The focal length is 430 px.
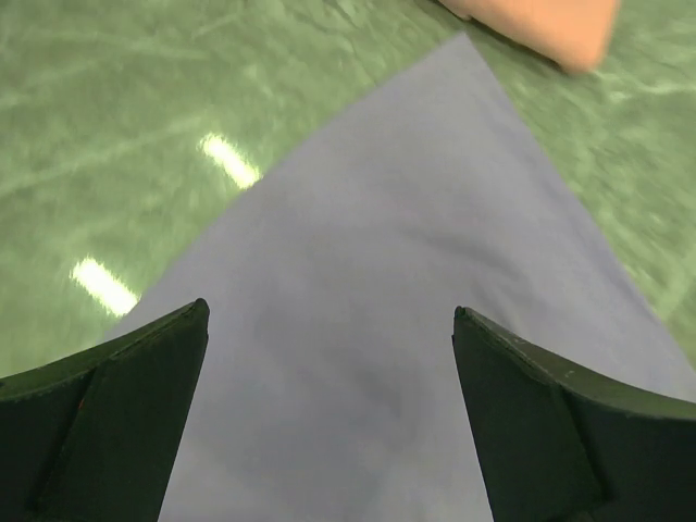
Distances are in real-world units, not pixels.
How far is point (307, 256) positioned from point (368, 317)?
0.06 meters

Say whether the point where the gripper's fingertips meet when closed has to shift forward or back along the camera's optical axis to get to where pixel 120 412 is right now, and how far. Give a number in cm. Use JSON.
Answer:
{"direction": "back", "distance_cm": 5.7}

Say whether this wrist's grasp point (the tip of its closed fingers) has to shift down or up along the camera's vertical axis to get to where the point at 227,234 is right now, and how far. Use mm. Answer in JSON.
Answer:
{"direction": "up", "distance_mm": 36}

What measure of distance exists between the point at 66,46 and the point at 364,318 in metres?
0.24

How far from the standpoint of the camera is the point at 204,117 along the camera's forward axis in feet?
0.85

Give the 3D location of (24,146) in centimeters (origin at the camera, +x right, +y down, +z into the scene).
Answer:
(-18.4, -6.7, 24.1)

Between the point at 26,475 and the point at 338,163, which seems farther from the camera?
the point at 338,163

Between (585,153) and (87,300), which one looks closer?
(87,300)

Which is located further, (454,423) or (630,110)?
(630,110)

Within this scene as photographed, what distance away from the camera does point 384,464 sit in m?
0.29

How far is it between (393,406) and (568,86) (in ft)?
0.86

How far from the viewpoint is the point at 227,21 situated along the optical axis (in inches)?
10.26

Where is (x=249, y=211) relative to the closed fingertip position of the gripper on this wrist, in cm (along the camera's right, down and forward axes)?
(-5.5, -5.0, 11.7)

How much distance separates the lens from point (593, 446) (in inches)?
2.55

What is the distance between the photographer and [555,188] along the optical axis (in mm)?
309

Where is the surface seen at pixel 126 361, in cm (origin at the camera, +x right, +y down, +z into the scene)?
(-5.0, 2.2, 9.5)

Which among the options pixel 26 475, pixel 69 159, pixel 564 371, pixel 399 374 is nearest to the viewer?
pixel 26 475

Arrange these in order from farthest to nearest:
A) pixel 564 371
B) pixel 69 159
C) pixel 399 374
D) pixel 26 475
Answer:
pixel 399 374 → pixel 69 159 → pixel 564 371 → pixel 26 475

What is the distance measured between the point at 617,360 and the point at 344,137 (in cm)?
26.6

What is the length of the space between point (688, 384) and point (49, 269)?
46.8 centimetres

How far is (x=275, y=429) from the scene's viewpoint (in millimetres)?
274

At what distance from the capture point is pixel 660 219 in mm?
329

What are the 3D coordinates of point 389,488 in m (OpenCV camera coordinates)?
(0.030, 0.154, 0.290)

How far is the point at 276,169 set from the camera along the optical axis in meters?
0.27

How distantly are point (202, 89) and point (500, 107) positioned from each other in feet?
0.66

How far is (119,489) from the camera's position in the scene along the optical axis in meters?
0.09

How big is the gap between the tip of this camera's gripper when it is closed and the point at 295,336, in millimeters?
131
